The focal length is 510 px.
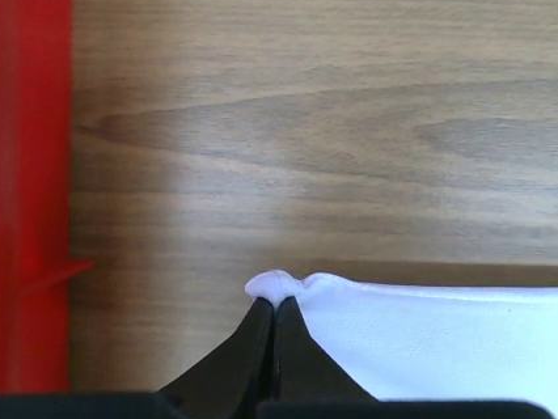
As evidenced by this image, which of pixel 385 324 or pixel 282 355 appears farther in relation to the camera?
pixel 385 324

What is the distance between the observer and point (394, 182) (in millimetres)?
185

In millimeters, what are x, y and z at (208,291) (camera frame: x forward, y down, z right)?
(194, 31, -26)

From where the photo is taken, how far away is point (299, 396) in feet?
0.25

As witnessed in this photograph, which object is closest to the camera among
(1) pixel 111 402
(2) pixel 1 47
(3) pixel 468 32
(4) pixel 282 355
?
(1) pixel 111 402

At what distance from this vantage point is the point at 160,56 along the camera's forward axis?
189mm

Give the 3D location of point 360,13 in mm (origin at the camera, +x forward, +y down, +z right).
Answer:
(182, -68, 29)

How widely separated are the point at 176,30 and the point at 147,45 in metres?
0.01

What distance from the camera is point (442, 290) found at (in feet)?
0.61

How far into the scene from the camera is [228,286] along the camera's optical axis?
0.635 ft

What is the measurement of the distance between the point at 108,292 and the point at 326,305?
84 mm

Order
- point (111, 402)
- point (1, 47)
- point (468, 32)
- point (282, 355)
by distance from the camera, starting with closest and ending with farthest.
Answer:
point (111, 402), point (282, 355), point (1, 47), point (468, 32)

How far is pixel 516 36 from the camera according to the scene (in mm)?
178

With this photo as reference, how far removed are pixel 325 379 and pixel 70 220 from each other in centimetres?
14.5

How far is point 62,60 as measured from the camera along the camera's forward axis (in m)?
0.18

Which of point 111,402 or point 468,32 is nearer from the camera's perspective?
point 111,402

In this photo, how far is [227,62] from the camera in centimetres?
18.7

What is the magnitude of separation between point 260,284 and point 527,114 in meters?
0.11

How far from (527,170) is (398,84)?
55mm

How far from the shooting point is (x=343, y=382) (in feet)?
0.27

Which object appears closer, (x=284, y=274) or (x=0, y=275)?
(x=0, y=275)

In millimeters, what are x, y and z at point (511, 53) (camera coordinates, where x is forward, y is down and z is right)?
(178, -54, 81)
